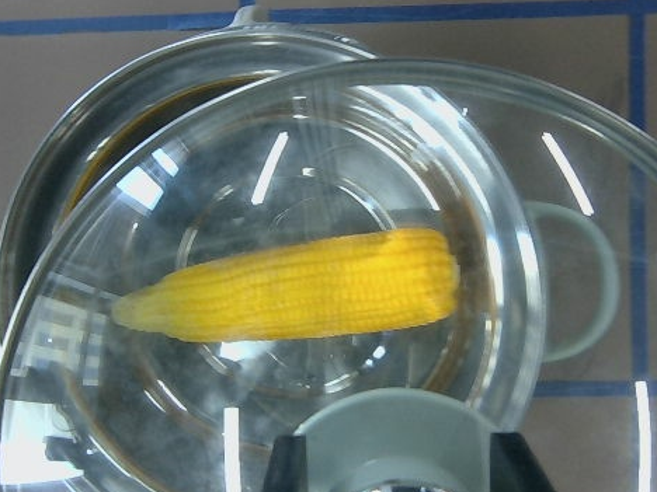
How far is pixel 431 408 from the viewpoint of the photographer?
163 mm

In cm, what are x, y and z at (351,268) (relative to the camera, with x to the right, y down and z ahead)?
(1.0, 1.0, 29.0)

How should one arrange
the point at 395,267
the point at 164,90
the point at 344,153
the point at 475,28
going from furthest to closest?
the point at 475,28 > the point at 164,90 > the point at 395,267 > the point at 344,153

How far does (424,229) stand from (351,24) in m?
0.177

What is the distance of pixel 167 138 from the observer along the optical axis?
223mm

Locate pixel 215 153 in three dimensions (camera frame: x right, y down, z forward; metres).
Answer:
(-0.041, -0.034, 0.239)

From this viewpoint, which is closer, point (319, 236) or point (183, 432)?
point (183, 432)

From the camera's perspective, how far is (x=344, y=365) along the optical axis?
0.304 m

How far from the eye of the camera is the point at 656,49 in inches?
15.26

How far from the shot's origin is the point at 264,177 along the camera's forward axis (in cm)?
25.9

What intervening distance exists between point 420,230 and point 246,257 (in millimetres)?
78

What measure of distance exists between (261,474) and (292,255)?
0.303ft

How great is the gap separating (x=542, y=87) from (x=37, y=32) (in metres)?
0.347

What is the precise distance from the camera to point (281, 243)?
28.7 centimetres

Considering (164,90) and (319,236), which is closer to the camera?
(319,236)

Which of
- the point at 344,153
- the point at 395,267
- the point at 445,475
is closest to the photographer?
the point at 445,475

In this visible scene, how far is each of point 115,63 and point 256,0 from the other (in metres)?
0.098

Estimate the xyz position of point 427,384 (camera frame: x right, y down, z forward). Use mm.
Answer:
(46, 65, 303)

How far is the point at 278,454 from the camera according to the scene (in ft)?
0.478

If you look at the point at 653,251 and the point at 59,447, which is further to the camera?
the point at 653,251

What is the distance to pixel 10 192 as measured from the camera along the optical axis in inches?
16.94

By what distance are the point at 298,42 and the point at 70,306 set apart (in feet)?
0.513

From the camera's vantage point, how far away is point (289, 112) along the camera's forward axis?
0.230m
